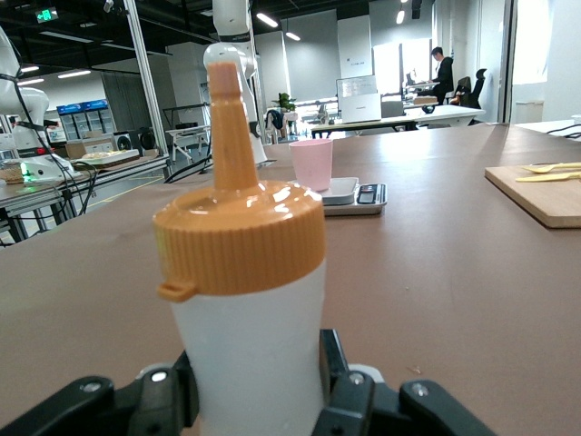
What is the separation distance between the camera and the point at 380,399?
0.361 feet

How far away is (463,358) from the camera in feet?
0.823

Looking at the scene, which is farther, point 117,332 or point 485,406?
point 117,332

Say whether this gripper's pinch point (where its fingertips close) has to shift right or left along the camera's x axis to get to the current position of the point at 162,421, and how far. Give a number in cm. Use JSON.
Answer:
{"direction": "left", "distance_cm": 2.1}

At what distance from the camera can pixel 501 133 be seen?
132.5 centimetres

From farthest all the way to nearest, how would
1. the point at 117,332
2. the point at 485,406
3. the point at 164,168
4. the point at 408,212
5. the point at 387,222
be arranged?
the point at 164,168 > the point at 408,212 > the point at 387,222 > the point at 117,332 > the point at 485,406

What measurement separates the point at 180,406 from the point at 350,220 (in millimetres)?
486

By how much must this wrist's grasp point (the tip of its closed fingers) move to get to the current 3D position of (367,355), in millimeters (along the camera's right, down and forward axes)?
(67, 43, 102)

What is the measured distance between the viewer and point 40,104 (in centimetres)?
147.5

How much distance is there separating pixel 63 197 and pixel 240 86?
1600 millimetres

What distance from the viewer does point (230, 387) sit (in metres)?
0.112

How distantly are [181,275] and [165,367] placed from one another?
43mm

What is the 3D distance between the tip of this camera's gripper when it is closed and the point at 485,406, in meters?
0.146

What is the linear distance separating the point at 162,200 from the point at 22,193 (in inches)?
31.81

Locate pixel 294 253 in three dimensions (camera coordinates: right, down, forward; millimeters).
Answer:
(0, 10, 100)

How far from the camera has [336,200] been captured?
581 mm

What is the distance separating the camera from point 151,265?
48.1 cm

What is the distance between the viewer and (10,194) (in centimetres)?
128.6

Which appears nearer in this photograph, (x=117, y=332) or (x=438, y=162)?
(x=117, y=332)

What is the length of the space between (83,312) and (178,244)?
35.6 cm

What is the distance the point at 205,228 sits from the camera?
0.093 m

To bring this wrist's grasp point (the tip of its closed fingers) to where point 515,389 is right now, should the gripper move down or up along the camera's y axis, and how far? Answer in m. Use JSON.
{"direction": "down", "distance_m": 0.048}

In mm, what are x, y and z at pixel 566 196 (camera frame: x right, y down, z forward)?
(395, -33, 503)

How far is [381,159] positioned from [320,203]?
1.022 metres

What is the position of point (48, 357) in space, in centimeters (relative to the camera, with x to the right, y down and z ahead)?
(-21.6, 12.2, 30.8)

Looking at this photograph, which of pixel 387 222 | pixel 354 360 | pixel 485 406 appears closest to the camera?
pixel 485 406

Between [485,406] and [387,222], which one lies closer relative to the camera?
[485,406]
